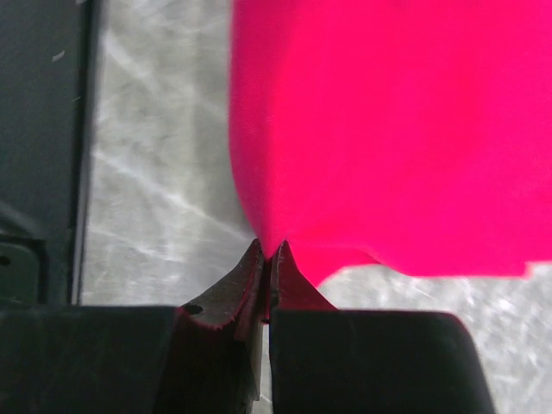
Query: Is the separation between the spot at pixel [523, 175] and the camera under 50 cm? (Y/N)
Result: Y
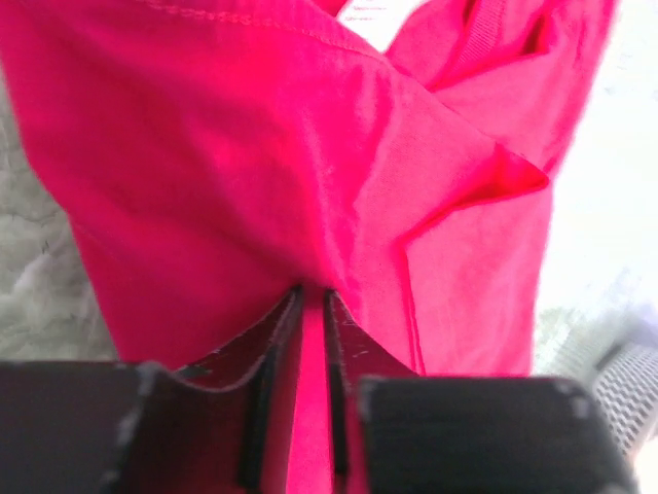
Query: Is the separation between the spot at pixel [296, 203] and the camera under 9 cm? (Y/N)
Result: N
